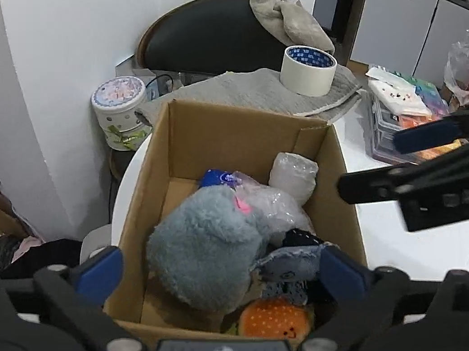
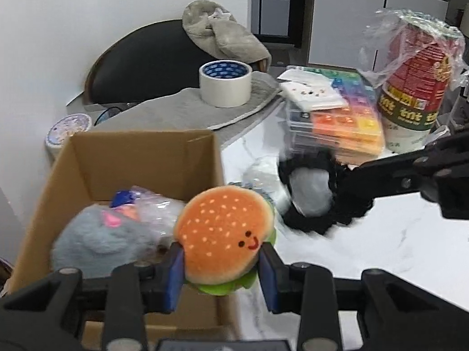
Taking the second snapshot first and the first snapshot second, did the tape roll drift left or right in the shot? right
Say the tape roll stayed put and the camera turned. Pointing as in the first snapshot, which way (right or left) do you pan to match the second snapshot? right
